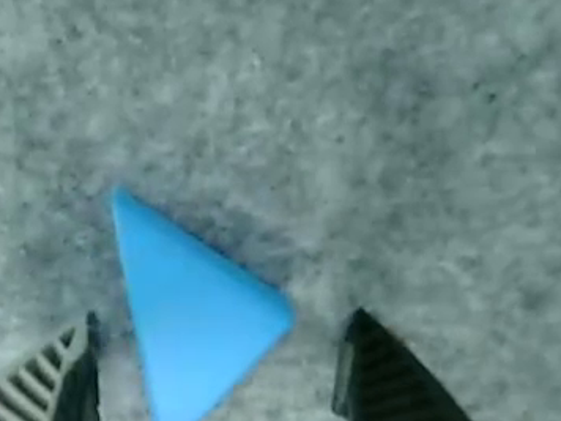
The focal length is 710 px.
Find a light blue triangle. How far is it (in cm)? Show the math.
Pixel: (197, 312)
Edge pixels: (132, 322), (282, 293)
Apparent size = sqrt((282 - 132)**2 + (322 - 293)**2) = 153 px
True size ~ 2.4 cm
Depth = focal length * true size / apparent size = 710 * 2.4 / 153 = 11.1 cm
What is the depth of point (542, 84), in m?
0.101
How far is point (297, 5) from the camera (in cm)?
9.6
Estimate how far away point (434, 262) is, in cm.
11.2
